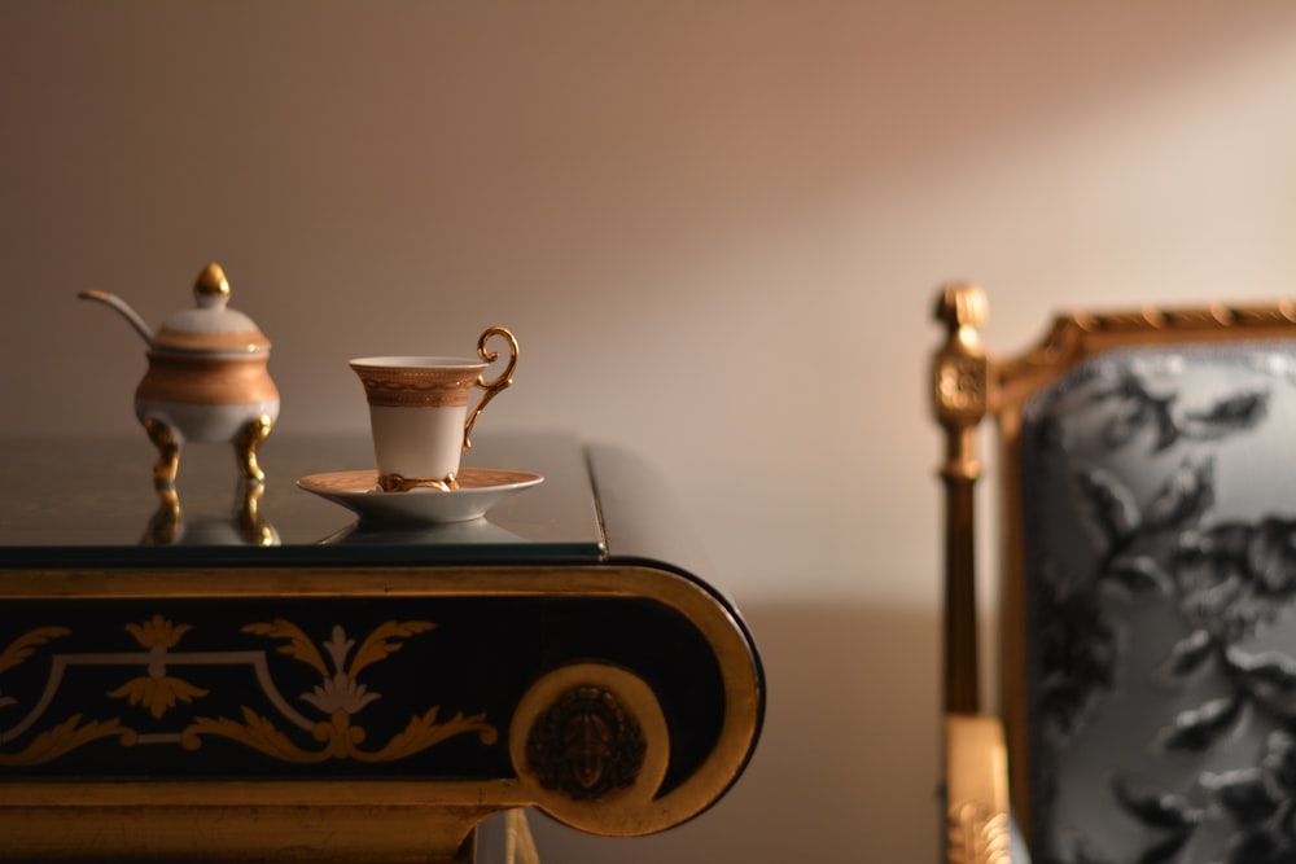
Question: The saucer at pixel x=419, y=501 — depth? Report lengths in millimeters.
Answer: Somewhere near 978 millimeters.

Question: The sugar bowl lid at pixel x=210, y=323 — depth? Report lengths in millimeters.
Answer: Somewhere near 1109 millimeters.

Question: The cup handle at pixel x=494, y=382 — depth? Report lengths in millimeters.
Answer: Somewhere near 1070 millimeters.

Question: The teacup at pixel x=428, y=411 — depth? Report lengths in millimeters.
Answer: Somewhere near 1013 millimeters.

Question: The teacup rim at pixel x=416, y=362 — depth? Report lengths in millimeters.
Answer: Somewhere near 1060 millimeters.

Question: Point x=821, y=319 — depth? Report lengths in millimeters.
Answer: Somewhere near 1527 millimeters.

